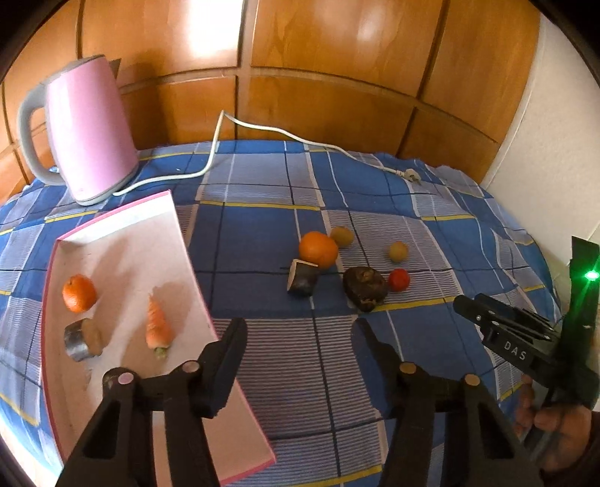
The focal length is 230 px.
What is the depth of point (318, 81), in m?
0.35
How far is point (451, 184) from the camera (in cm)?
47.8
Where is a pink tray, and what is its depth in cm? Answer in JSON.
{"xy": [131, 262], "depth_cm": 20.6}
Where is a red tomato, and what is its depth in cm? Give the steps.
Location: (398, 279)
Edges: (399, 268), (399, 292)
Size in the image = 292 - 268 = 24 px
Real size ≈ 2.5 cm
Depth = focal length * real size / size in the image = 230 * 2.5 / 24 = 24.0 cm
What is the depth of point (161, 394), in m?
0.06
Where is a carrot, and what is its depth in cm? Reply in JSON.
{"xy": [158, 326], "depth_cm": 15.5}
